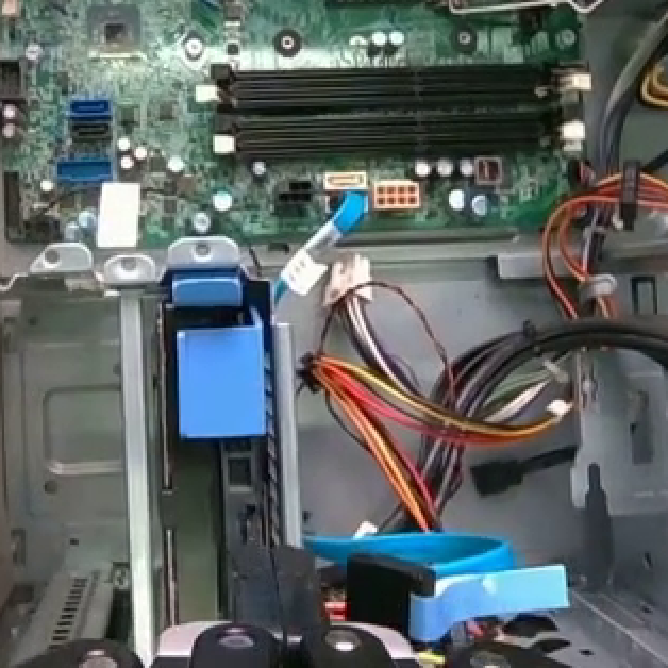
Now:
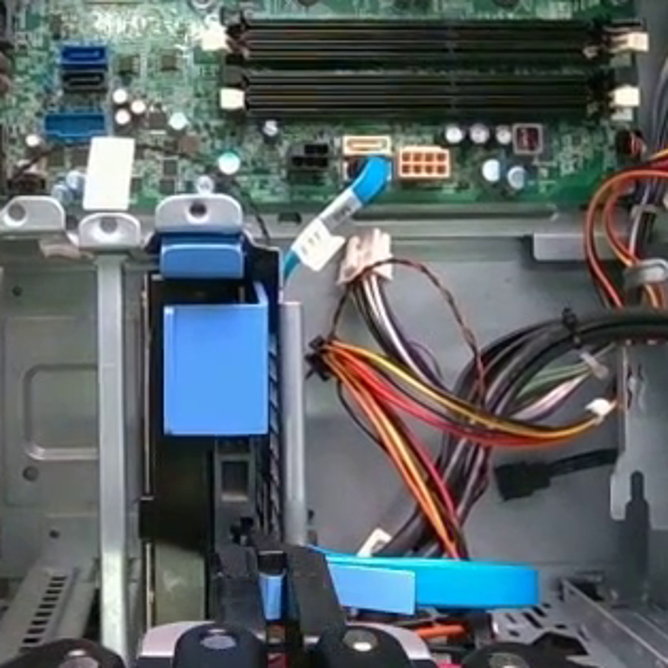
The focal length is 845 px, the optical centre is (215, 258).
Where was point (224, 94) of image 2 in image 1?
[217, 140]
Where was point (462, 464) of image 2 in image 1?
[438, 462]
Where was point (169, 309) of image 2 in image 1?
[181, 334]
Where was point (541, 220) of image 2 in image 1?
[503, 242]
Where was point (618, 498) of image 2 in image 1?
[578, 488]
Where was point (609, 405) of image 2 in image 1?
[566, 405]
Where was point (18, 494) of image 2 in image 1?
[40, 506]
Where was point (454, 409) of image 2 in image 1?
[430, 414]
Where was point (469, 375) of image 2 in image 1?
[441, 384]
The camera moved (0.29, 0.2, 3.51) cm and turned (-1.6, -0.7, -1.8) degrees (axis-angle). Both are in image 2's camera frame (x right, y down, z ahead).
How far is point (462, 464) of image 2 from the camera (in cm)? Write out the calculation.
In image 1: (438, 462)
Lens distortion: small
With the camera's turn undone = (438, 462) rotated by (1.6, 0.7, 1.8) degrees = (441, 445)
Shift in x = 441 - 462 = -21 px
Pixels from centre = 441 - 215 = 226 px
Depth = (focal length × move right - pixels from centre × move ahead) / shift = (845 × 0.29 - 226 × 3.51) / (-21) = (245.05 - 793.26) / (-21) = -548.21 / (-21) = 26.1 cm
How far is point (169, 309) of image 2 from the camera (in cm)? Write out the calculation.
In image 1: (181, 334)
Lens distortion: small
With the camera's turn undone = (181, 334) rotated by (1.6, 0.7, 1.8) degrees = (189, 309)
Shift in x = 189 - 169 = 20 px
Pixels from centre = 189 - 215 = -26 px
Depth = (focal length × move right - pixels from centre × move ahead) / shift = (845 × 0.29 - (-26) × 3.51) / 20 = (245.05 - (-91.26)) / 20 = 336.31 / 20 = 16.8 cm
